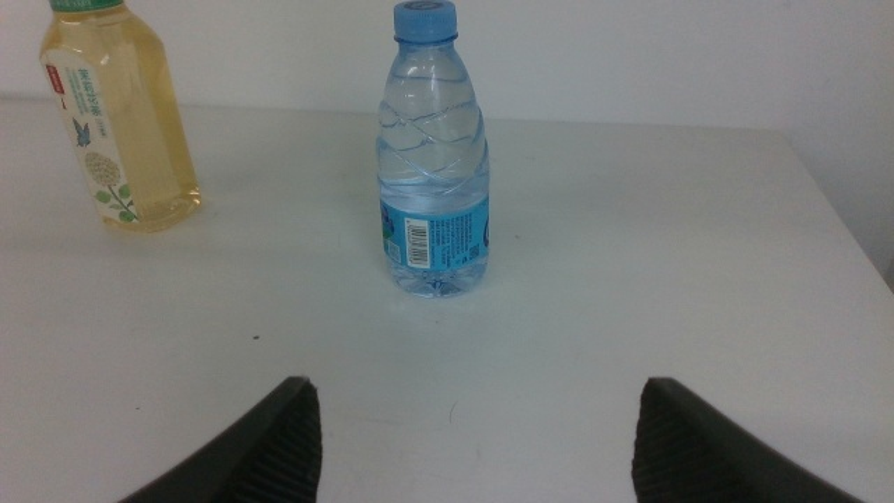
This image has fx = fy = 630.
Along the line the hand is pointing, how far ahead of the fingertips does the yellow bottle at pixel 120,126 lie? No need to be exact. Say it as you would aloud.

three hundred sixteen millimetres

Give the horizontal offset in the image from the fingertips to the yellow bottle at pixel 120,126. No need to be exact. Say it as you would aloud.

two hundred twenty millimetres to the left

